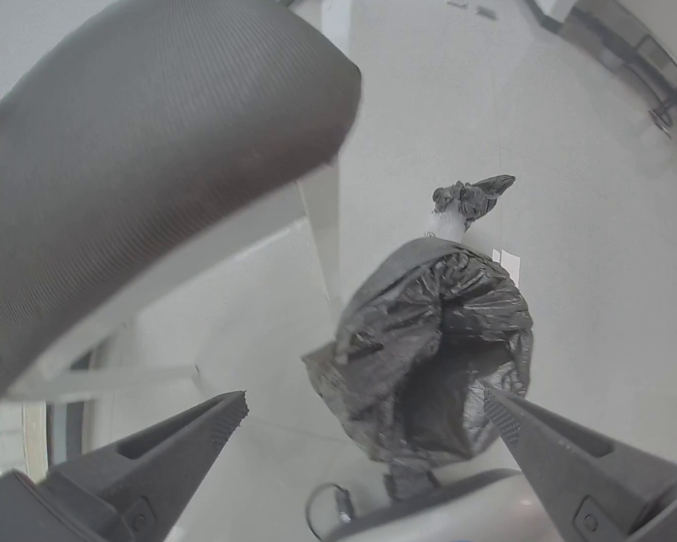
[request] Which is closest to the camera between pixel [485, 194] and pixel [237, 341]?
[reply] Pixel [485, 194].
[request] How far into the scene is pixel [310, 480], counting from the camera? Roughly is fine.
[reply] ~420 mm.
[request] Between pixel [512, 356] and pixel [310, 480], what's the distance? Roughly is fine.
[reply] ~444 mm.
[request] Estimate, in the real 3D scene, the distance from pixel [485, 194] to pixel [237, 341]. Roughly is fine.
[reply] ~549 mm.
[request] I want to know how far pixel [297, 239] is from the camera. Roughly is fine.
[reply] ~547 mm.
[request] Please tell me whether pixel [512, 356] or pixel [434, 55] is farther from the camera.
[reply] Pixel [434, 55].
